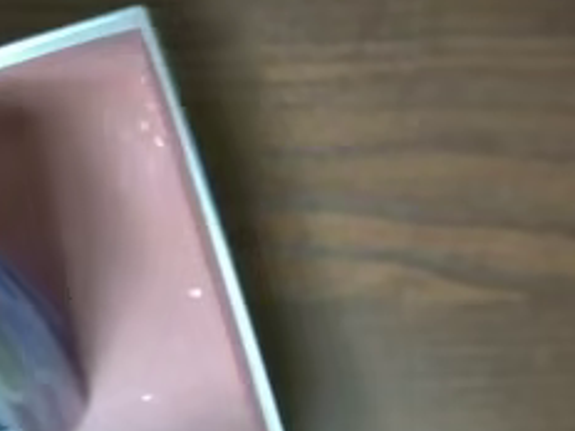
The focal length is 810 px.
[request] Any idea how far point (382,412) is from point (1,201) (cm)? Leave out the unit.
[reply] 15.4
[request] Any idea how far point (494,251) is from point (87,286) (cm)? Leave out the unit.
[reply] 14.0
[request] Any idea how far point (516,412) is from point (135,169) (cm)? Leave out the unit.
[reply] 15.8
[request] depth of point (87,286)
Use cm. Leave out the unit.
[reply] 27.6
